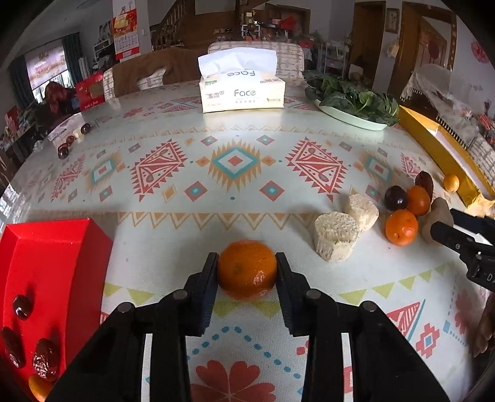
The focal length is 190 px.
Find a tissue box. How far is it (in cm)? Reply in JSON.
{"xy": [242, 90], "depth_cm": 25.9}
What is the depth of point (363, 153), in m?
0.221
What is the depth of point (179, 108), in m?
0.314
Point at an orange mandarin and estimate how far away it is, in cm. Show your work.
Location: (246, 268)
Opposite edges: (218, 269), (277, 269)
Size in pixels = 277 − 218 = 59 px
Physical size ≈ 3.2 cm
Distance = focal length × physical size ÷ size in pixels = 190 × 3.2 ÷ 59 = 10.3 cm
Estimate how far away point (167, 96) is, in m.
0.376
